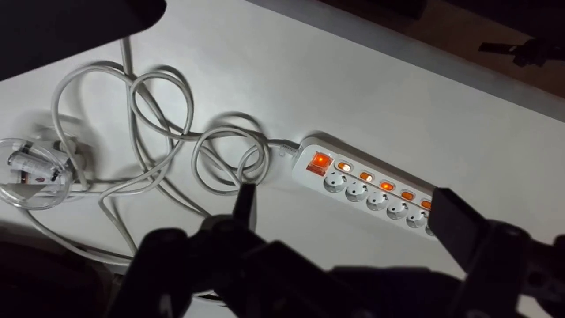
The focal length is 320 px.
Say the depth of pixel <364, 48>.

~49.1 centimeters.

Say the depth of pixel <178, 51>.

~48.1 centimeters.

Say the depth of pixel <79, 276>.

~58.8 centimeters.

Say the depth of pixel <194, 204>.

~59.2 centimeters.

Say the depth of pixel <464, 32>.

~125.4 centimeters.

